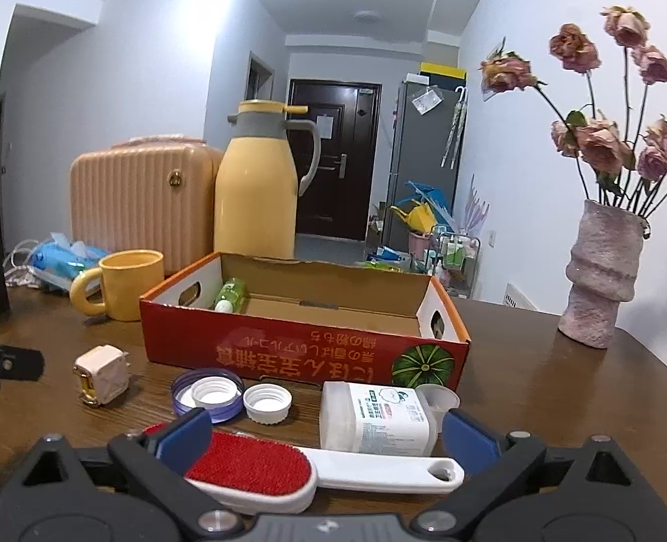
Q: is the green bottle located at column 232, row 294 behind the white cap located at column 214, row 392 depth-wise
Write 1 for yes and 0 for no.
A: 1
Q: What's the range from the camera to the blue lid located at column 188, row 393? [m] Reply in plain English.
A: Maybe 0.295 m.
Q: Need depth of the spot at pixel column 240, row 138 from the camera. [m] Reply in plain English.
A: Maybe 0.565 m.
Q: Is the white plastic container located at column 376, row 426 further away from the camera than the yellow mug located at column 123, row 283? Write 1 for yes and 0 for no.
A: 0
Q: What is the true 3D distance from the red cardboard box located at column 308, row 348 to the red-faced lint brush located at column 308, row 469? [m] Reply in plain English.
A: That's roughly 0.133 m.
